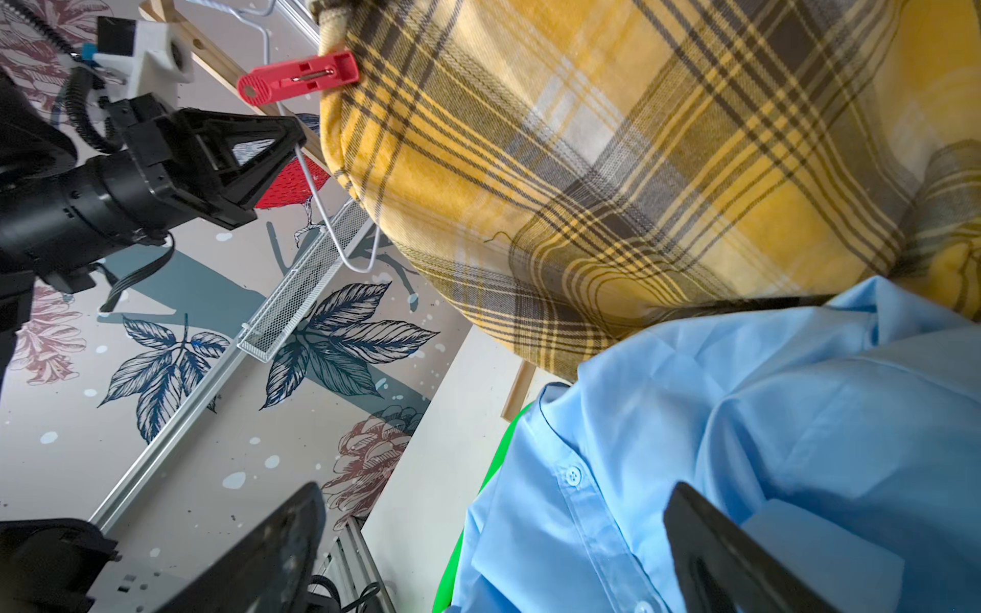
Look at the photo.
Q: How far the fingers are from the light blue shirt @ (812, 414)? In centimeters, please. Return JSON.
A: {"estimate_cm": 16.6}
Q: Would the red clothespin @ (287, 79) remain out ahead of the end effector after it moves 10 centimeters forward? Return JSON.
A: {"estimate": true}
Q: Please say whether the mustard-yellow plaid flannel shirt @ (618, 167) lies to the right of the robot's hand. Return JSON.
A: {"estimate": true}
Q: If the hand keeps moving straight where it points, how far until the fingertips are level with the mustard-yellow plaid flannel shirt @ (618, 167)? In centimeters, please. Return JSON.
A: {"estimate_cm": 14.7}
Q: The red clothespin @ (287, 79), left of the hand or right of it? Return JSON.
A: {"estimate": "left"}
